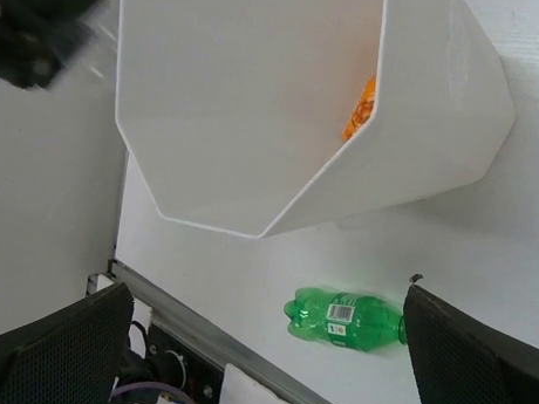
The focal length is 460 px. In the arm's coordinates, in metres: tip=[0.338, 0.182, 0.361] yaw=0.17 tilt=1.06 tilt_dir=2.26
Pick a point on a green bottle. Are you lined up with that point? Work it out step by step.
Green bottle: at (360, 322)
Spot straight below the gripper: (534, 250)
Offset right in the picture ≈ -0.149 m
Offset up in the picture ≈ -0.079 m
Picture right, in the arm's axes = (cos(yaw), sin(yaw)) = (cos(0.17), sin(0.17)) = (0.986, 0.169)
Picture up, in the arm's axes = (-sin(yaw), cos(yaw)) = (-0.169, 0.986)
Move = offset right × picture right + offset up × picture up = -0.149 × (0.986, 0.169) + (-0.079) × (-0.169, 0.986) = (-0.134, -0.103) m
New position = tip + move = (0.338, 0.182) + (-0.134, -0.103) = (0.204, 0.079) m
Distance to move = √((-0.134)² + (-0.103)²) = 0.169 m
Lined up (within 0.02 m)? 0.169 ≥ 0.02, so no
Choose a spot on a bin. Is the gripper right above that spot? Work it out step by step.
Bin: at (251, 49)
Spot straight below the gripper: (534, 250)
Offset right in the picture ≈ -0.168 m
Offset up in the picture ≈ 0.162 m
Picture right, in the arm's axes = (cos(yaw), sin(yaw)) = (cos(0.17), sin(0.17)) = (0.986, 0.169)
Picture up, in the arm's axes = (-sin(yaw), cos(yaw)) = (-0.169, 0.986)
Move = offset right × picture right + offset up × picture up = -0.168 × (0.986, 0.169) + 0.162 × (-0.169, 0.986) = (-0.193, 0.131) m
New position = tip + move = (0.338, 0.182) + (-0.193, 0.131) = (0.145, 0.313) m
Distance to move = √((-0.193)² + 0.131²) = 0.233 m
Lined up (within 0.02 m)? 0.233 ≥ 0.02, so no
